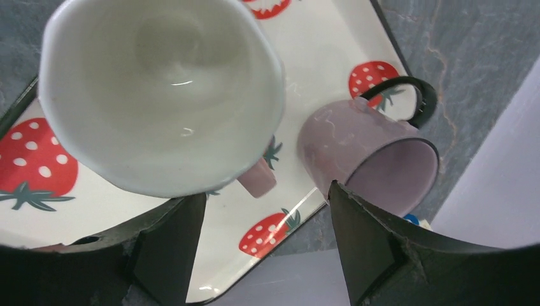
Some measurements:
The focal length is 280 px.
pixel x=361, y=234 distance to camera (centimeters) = 9.3
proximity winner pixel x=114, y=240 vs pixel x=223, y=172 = pixel x=114, y=240
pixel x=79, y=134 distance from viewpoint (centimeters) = 10.0
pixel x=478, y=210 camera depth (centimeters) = 38.4
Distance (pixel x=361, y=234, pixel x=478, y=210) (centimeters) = 39.6
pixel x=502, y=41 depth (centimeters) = 28.7
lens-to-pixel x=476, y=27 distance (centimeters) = 26.7
